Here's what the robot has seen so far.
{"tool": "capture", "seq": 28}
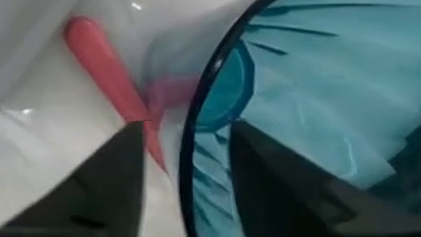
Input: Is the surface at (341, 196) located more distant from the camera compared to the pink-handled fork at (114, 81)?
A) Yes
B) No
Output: B
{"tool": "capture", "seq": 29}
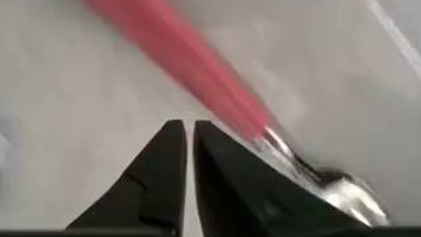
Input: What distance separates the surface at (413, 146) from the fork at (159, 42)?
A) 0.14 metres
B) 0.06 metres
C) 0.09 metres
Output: A
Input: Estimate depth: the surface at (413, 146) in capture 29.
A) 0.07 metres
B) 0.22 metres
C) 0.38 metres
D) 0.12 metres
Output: B
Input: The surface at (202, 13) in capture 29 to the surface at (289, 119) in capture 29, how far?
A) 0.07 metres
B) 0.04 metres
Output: A
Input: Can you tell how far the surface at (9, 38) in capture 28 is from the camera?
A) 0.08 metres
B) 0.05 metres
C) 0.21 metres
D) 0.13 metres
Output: C
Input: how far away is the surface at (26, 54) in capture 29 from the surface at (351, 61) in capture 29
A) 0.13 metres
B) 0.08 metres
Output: A
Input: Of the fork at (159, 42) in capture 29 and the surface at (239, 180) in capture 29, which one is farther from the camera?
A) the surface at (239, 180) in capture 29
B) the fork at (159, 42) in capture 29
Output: B
